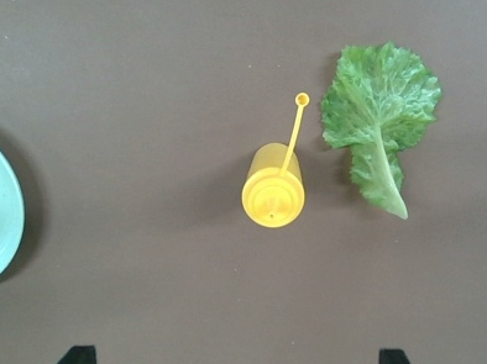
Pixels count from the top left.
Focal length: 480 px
Q1. For the slowest grab of the green lettuce leaf, should the gripper parked at the right or left edge of the picture be used?
[A] right
[B] left
A1. B

Q2. If I want to set a napkin beside the yellow squeeze bottle at [275, 186] on the side facing the green lettuce leaf, which side of the yellow squeeze bottle at [275, 186] is that in the image, left or right?
[A] left
[B] right
A2. B

Q3. In top-left-origin pixel coordinates, would checking whether the y of the yellow squeeze bottle at [275, 186] is below the y of the green lettuce leaf numerically return true?
[A] no
[B] yes
A3. A

Q4. If detections are sorted by top-left-origin y in descending order, which comes first, the yellow squeeze bottle at [275, 186] or the green lettuce leaf?
[A] the green lettuce leaf
[B] the yellow squeeze bottle
A4. B

